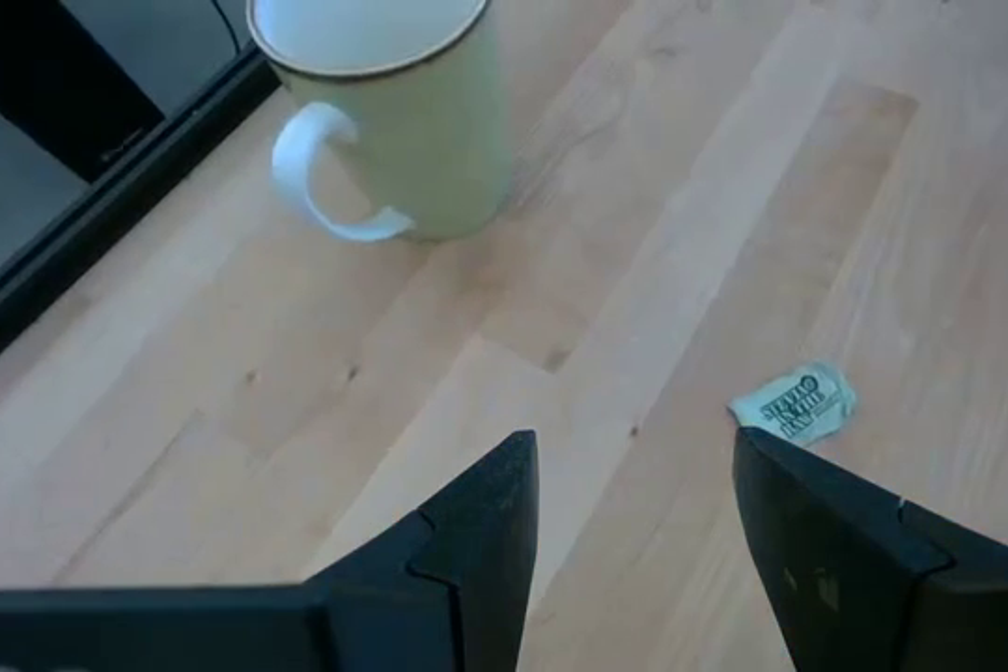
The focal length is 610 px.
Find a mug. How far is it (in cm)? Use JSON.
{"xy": [387, 64], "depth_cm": 22.4}
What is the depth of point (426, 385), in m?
0.298
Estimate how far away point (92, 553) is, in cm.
27.1
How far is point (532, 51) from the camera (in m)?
0.395
